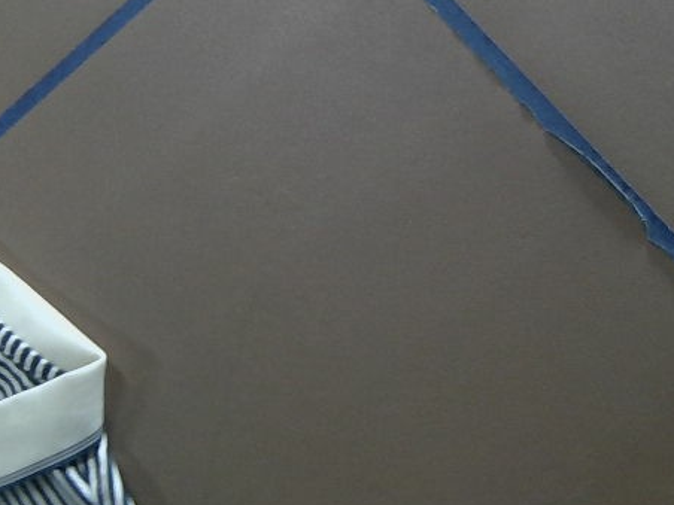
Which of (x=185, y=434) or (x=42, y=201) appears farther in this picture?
(x=42, y=201)

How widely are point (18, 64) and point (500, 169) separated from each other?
0.861 feet

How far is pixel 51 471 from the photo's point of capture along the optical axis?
0.317 metres

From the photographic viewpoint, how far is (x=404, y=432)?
0.981ft

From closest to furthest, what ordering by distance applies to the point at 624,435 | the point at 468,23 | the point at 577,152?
the point at 624,435 → the point at 577,152 → the point at 468,23

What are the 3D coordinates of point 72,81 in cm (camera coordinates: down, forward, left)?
(-9.0, 36.7, 14.0)

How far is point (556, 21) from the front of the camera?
316mm

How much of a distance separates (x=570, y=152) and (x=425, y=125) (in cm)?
6.5

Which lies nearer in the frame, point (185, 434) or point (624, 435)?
point (624, 435)

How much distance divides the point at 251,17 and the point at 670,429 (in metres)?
0.270

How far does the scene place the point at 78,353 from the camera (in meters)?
0.324

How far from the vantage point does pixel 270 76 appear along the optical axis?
34.2 centimetres

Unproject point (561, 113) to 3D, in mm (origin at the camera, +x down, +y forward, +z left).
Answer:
(-61, 308, -99)

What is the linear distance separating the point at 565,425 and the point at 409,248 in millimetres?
101

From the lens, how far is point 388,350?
0.307 m

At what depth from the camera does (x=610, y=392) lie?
28.5 cm

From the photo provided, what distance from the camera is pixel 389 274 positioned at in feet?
1.025

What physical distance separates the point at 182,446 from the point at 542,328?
17.2 cm

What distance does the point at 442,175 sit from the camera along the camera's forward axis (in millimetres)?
315

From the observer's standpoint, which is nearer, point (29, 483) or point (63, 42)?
point (29, 483)

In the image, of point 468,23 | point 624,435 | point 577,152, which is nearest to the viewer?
point 624,435

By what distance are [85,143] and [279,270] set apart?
0.415 ft

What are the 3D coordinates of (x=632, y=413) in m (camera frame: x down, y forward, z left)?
(0.066, 0.281, -0.121)
